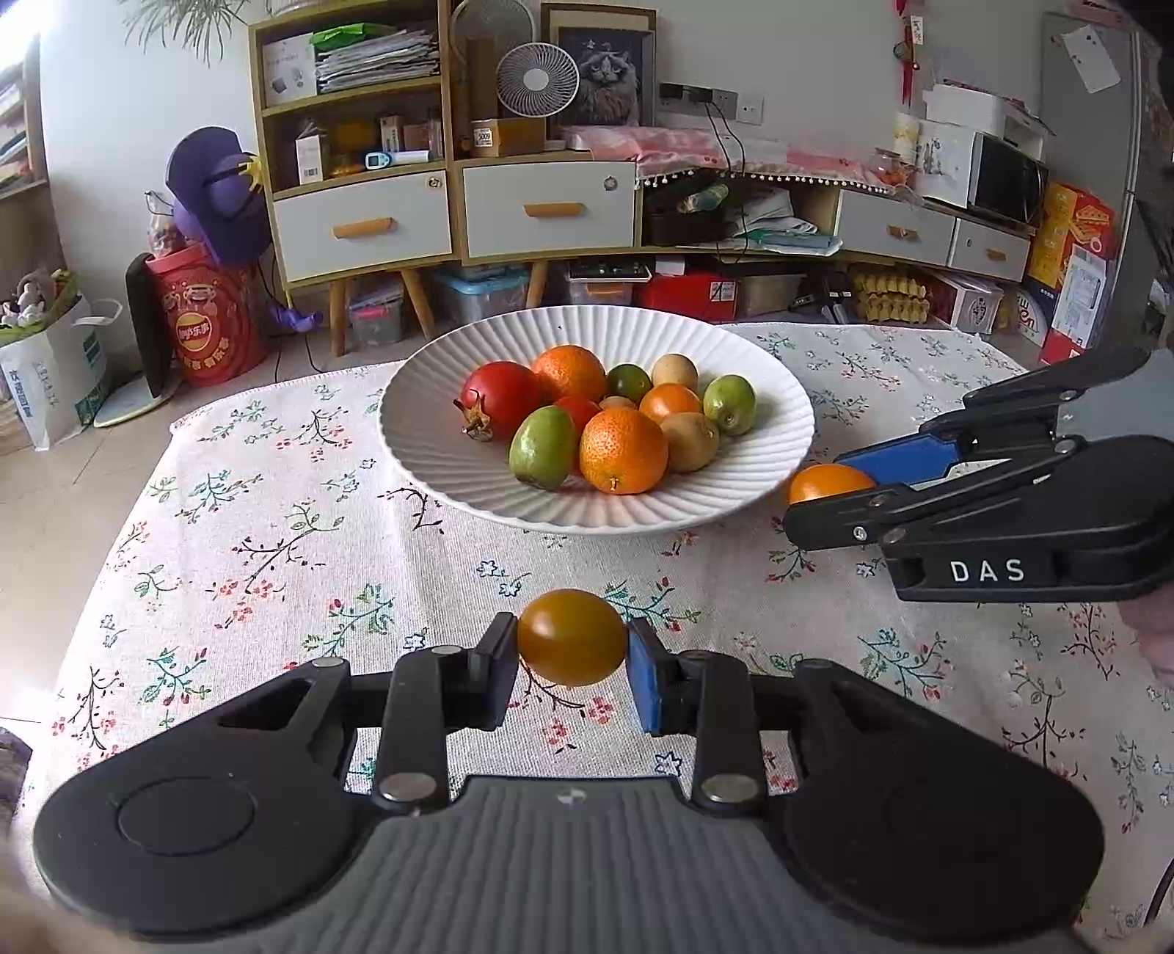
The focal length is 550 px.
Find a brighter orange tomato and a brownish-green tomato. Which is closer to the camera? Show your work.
Brighter orange tomato: at (817, 481), depth ≈ 18.1 cm
Brownish-green tomato: at (572, 637), depth ≈ 13.5 cm
Comparison: 13.5 < 18.1
Answer: brownish-green tomato
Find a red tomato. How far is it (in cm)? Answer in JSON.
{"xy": [499, 395], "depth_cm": 24.0}
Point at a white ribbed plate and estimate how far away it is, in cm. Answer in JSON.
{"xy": [454, 468], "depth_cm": 22.0}
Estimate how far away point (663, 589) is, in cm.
21.1
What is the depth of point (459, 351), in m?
0.293
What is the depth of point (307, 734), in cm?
6.8
